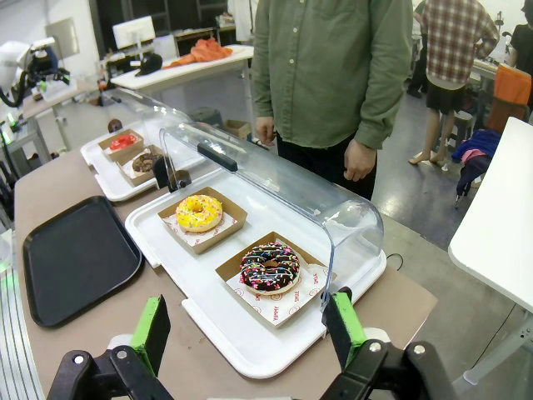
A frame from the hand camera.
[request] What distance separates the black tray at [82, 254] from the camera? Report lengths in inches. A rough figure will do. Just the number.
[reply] 22
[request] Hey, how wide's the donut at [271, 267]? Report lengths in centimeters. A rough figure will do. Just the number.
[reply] 9
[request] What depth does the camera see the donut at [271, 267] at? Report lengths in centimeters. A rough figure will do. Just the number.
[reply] 46
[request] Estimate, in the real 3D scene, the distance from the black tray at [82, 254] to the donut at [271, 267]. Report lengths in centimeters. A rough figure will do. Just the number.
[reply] 41
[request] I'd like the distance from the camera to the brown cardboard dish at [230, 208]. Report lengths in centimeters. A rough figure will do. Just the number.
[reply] 60
